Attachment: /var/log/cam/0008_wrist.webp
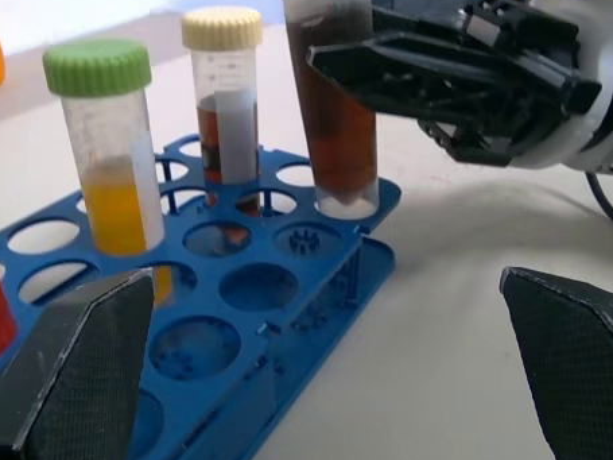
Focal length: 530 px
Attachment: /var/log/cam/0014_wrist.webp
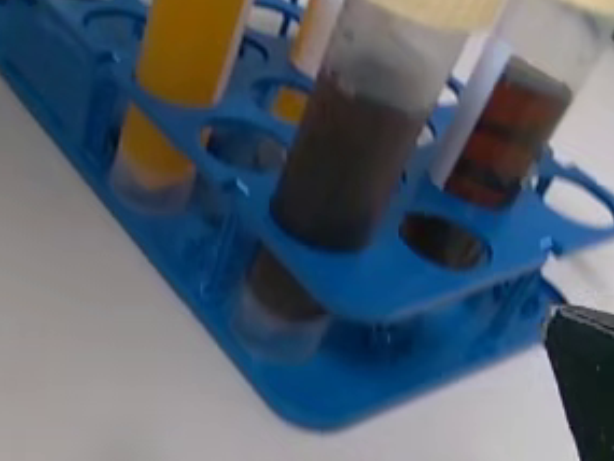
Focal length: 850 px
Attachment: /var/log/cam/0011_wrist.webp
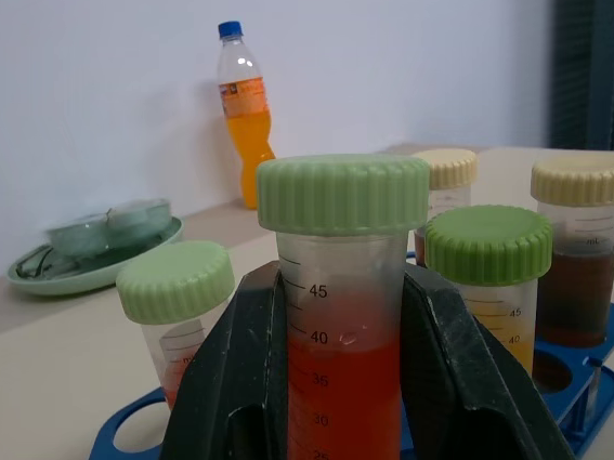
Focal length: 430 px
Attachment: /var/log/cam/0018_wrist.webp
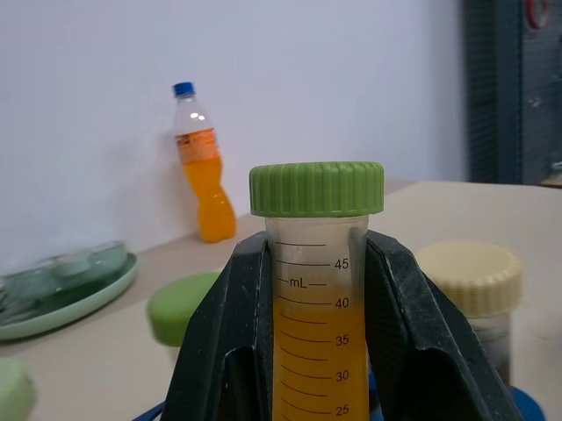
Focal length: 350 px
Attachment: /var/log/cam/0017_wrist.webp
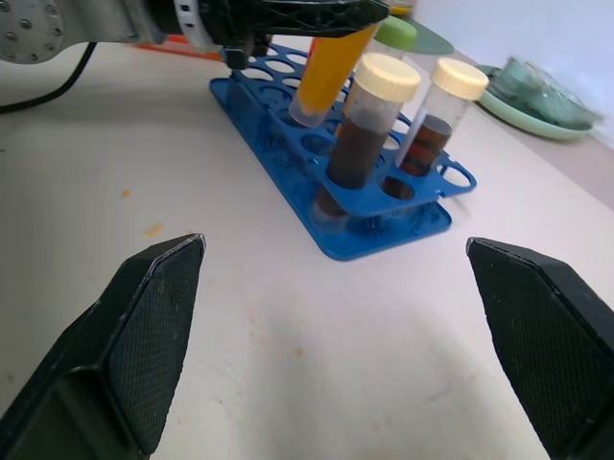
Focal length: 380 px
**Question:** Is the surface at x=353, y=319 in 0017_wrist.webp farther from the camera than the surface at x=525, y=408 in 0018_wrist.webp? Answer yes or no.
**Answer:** Yes

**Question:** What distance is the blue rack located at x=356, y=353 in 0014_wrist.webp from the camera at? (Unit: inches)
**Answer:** Approximately 10.1in

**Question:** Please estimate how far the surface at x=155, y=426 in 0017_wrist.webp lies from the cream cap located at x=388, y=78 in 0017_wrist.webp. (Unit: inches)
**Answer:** Approximately 7.2in

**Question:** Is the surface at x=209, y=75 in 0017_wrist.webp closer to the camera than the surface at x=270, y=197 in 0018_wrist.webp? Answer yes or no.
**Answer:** No

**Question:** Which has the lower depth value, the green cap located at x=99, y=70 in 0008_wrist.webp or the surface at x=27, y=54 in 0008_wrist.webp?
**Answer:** The green cap located at x=99, y=70 in 0008_wrist.webp

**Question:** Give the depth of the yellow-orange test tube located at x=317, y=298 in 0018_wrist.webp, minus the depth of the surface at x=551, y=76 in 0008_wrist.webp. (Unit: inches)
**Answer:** -4.3in

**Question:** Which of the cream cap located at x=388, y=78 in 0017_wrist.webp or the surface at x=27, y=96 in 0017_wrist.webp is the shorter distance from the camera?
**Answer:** The cream cap located at x=388, y=78 in 0017_wrist.webp

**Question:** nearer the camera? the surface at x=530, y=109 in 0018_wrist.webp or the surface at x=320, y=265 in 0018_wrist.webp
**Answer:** The surface at x=320, y=265 in 0018_wrist.webp

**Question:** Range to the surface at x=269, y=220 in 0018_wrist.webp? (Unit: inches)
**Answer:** Approximately 3.4in

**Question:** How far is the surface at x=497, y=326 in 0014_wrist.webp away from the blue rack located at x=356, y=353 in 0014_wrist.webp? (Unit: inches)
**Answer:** Approximately 2.0in

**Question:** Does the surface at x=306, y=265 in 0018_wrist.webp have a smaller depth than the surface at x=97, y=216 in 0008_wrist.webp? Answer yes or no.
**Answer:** Yes

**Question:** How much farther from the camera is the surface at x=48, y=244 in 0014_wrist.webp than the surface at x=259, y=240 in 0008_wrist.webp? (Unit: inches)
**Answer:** 1.5in

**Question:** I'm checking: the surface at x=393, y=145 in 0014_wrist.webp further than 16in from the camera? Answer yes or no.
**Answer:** No

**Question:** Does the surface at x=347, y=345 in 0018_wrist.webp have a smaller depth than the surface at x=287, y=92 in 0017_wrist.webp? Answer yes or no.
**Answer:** Yes

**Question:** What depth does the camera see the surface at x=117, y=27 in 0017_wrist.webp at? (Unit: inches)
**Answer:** Approximately 9.3in

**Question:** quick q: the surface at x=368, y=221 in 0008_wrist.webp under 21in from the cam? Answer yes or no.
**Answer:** Yes

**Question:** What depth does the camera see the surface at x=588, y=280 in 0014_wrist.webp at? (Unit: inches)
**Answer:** Approximately 13.2in

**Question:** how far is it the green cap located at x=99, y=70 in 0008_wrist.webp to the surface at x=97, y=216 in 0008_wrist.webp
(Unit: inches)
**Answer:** Approximately 2.3in

